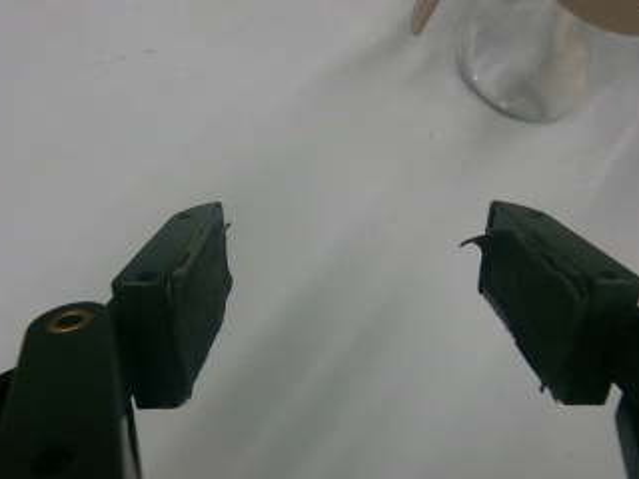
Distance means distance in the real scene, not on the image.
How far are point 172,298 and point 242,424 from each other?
109 mm

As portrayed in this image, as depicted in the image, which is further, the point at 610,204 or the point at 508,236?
the point at 610,204

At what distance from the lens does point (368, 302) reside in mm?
186

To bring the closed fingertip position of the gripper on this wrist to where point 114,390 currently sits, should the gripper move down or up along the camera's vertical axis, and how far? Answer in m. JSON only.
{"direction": "down", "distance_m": 0.025}

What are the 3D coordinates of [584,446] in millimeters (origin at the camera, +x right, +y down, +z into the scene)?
(106, 83, 170)

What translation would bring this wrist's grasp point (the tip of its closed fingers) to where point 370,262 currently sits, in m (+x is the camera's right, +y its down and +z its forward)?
(0.017, 0.015, 0.086)

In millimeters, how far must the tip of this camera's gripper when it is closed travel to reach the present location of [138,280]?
51

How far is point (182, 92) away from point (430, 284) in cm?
15.5

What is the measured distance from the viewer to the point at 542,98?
0.233 metres

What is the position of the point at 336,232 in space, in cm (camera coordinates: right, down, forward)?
(0.8, -0.3, 19.8)

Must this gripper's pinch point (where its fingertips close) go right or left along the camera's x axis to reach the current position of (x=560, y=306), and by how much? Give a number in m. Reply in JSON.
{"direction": "right", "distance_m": 0.037}

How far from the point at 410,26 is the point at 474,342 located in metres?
0.183

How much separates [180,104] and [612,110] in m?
0.236

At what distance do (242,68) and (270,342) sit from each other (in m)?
0.144

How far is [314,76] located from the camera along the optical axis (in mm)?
232

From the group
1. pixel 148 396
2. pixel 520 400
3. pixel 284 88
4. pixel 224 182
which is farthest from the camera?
pixel 284 88

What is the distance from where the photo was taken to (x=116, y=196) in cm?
19.6

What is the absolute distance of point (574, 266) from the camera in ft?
0.246

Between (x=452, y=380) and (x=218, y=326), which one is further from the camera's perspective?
(x=452, y=380)

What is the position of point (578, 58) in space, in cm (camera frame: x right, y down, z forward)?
(13.5, -9.5, 22.3)

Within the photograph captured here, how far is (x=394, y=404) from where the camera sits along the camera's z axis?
0.561 feet

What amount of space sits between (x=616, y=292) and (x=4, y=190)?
0.744 ft

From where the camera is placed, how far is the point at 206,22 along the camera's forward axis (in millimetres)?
240

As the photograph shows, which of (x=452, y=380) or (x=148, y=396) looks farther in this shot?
(x=452, y=380)

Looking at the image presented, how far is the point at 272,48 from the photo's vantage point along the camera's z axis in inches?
9.34

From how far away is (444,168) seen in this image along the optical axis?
216 millimetres

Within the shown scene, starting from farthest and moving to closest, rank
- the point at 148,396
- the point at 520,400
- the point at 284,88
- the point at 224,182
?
the point at 284,88 → the point at 224,182 → the point at 520,400 → the point at 148,396
